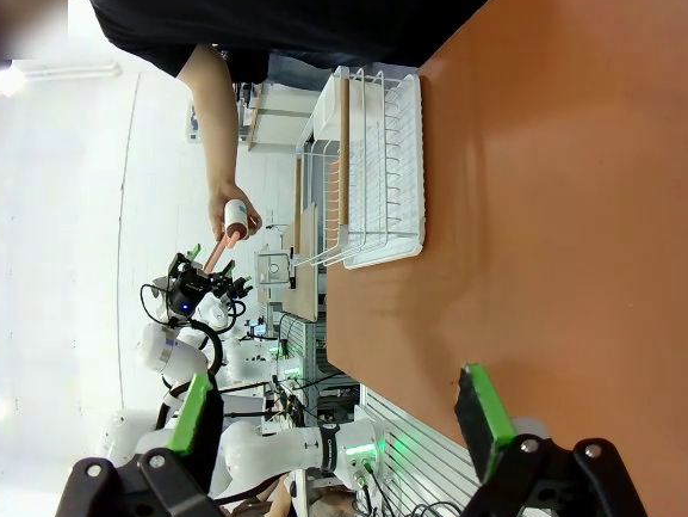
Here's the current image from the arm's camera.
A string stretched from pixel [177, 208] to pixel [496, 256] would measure 118.9 inches.
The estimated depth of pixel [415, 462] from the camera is 31.2 inches.
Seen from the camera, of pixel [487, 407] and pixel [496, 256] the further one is pixel [496, 256].
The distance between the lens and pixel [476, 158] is 22.6 inches.
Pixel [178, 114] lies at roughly 125.6 inches from the camera.
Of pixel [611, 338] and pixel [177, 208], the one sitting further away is pixel [177, 208].
